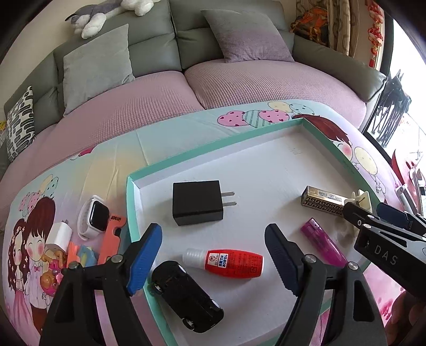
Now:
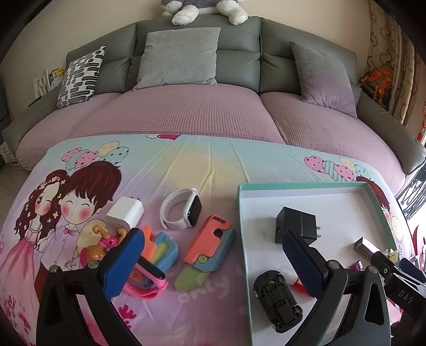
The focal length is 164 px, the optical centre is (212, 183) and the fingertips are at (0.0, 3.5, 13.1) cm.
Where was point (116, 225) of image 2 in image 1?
[54, 249]
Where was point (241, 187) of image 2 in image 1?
[130, 178]
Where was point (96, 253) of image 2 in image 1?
[46, 278]
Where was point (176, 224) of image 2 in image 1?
[88, 233]
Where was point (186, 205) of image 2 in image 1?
[87, 214]
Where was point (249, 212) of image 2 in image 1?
[149, 199]
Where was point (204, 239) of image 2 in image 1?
[107, 241]
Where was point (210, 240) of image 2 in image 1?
[111, 241]
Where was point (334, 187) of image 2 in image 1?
[257, 136]
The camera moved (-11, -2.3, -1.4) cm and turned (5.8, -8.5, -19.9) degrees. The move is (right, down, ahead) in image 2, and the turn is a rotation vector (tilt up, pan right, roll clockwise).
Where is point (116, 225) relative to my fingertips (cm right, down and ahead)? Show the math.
Match in image 1: (54, 249)
Lens distortion: too large to triangulate
Estimated depth ≈ 18.6 cm
Right of the camera ≈ -12.7 cm
Down from the camera ≈ 5.6 cm
From the fingertips = (right, down, depth) − fingertips = (-12.7, 5.6, 18.6) − (0.0, 3.5, 13.1) = (-12.7, 2.1, 5.5) cm
Between the fingers? no
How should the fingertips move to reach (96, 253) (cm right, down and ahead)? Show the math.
Match in image 1: (46, 278)
Lens distortion: too large to triangulate
Estimated depth ≈ 14.0 cm
Right of the camera ≈ -13.3 cm
Down from the camera ≈ 8.1 cm
From the fingertips = (right, down, depth) − fingertips = (-13.3, 8.1, 14.0) − (0.0, 3.5, 13.1) = (-13.3, 4.6, 0.9) cm
Between the fingers? no
